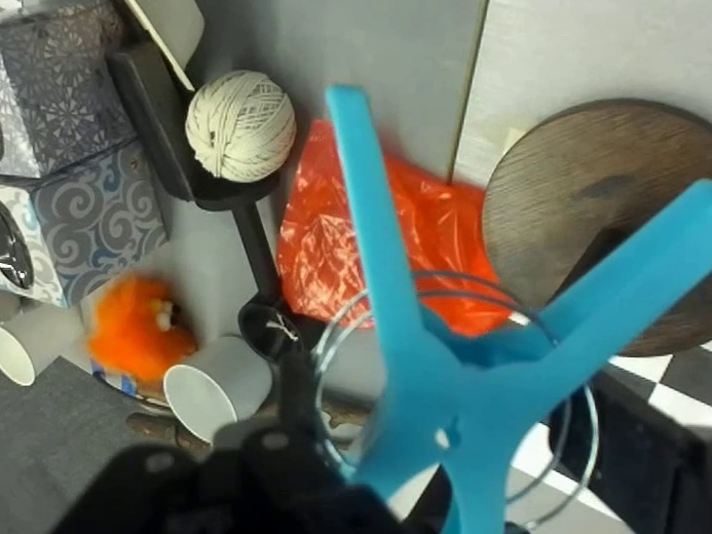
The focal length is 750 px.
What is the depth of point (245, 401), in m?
0.718
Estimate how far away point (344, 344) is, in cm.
67.6
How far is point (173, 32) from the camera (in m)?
0.521
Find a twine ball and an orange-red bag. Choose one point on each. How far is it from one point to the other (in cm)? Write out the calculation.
Twine ball: pixel (241, 112), depth ~ 53.4 cm
Orange-red bag: pixel (438, 204), depth ~ 54.0 cm
Gap in the image plane ~ 15.4 cm
Depth gap = 54.0 - 53.4 = 0.6 cm
Straight-line distance = sqrt(gap in the image plane**2 + depth gap**2) = sqrt(15.4**2 + 0.6**2) = 15.4 cm
